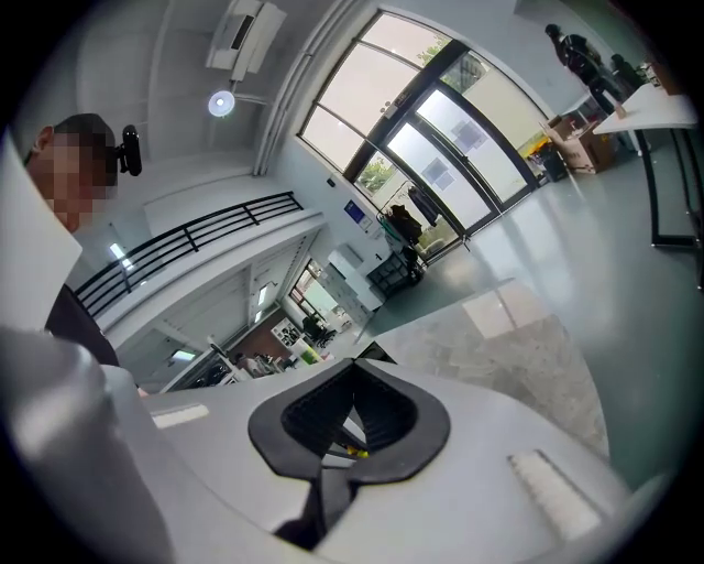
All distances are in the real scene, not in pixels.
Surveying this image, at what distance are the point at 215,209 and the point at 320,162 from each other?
2507 mm

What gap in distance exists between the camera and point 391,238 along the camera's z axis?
319.5cm

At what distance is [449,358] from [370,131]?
385.3 cm

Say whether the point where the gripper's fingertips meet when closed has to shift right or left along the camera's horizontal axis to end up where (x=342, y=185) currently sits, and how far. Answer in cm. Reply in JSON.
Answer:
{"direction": "left", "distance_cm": 26.0}

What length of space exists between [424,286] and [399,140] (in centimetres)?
280.9

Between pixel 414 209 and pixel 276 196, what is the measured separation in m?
3.295

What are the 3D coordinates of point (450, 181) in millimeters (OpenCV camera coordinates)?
(1734, -1713, 2541)

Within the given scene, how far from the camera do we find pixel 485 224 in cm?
253.5

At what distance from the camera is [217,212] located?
2696 mm

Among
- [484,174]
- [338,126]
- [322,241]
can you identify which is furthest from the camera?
[322,241]

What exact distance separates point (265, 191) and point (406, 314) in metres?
4.318

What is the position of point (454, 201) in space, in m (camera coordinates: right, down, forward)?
(1.856, -1.384, 2.669)

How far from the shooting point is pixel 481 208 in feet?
8.122

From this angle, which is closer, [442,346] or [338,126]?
[442,346]

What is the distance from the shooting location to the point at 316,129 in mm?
3153

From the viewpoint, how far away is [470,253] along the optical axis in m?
2.318

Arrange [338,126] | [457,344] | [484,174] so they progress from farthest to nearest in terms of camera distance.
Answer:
[338,126], [484,174], [457,344]

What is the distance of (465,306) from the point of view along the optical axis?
43.6 centimetres

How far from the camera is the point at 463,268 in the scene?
2.178 meters

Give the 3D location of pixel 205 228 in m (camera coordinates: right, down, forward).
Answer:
(-2.870, -0.899, 2.481)

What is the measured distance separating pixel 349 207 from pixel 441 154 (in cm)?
212.1

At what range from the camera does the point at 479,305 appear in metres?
0.395

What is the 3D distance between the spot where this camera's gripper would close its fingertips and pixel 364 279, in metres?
3.670

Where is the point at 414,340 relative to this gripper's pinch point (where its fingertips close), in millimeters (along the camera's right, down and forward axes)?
(201, 161, 400)

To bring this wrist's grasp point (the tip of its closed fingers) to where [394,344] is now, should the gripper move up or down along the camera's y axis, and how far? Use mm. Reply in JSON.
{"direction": "down", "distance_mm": 203}

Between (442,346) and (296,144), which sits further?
(296,144)

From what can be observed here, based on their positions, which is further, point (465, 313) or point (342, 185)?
point (342, 185)
